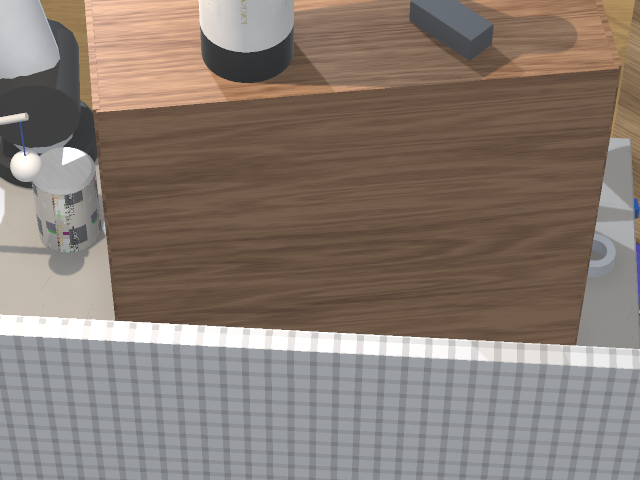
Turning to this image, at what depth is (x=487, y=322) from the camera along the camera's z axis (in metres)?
2.25

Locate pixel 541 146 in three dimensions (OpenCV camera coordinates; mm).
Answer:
(216, -91, 2049)

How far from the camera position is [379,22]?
2.02 metres

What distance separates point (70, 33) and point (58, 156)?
173 mm

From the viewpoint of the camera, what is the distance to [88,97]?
115.13 inches

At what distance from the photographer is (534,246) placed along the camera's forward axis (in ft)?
7.10

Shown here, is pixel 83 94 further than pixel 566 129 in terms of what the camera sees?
Yes

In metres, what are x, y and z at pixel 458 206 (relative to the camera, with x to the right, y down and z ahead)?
(0.138, -0.033, 2.101)

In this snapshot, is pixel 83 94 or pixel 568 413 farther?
pixel 83 94

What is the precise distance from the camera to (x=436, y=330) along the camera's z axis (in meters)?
2.25

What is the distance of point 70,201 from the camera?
239.3cm

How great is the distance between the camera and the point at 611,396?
1644mm

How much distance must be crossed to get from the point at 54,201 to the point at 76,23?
49.2 cm

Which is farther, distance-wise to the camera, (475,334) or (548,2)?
(475,334)

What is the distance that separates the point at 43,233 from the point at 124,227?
411 mm

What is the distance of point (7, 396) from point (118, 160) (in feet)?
1.19

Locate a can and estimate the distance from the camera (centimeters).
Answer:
(67,200), 239.1 centimeters

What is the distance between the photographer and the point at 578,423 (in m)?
1.67
